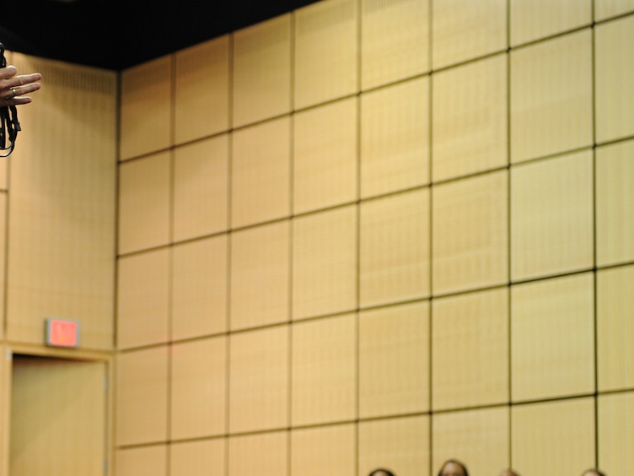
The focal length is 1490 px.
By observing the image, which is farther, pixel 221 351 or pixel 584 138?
pixel 221 351

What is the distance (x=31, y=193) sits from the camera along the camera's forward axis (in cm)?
1286

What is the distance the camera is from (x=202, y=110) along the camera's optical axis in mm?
12810

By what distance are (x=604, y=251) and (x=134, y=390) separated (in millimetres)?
4776

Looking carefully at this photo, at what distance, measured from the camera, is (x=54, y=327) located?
12.7 m

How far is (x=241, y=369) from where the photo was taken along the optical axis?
12.1 metres

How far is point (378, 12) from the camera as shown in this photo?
38.1 ft

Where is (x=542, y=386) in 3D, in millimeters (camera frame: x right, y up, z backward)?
(1507, -998, -10037)

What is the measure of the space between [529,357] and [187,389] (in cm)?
344

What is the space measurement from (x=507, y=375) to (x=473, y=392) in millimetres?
306

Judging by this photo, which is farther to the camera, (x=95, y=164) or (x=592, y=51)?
(x=95, y=164)

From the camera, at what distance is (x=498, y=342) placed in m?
10.3

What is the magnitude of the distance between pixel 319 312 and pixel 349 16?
2.34 m

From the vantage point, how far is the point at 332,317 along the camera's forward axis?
1151cm

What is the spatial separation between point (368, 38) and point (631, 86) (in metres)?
2.44

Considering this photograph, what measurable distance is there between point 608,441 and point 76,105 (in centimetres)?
599

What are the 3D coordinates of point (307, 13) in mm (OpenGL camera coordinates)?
(-82, 1816, -12138)

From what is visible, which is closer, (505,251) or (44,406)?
(505,251)

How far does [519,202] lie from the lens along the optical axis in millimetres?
10427

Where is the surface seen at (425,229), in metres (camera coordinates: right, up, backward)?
(0.79, 0.06, -10.98)

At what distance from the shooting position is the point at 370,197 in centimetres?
1142
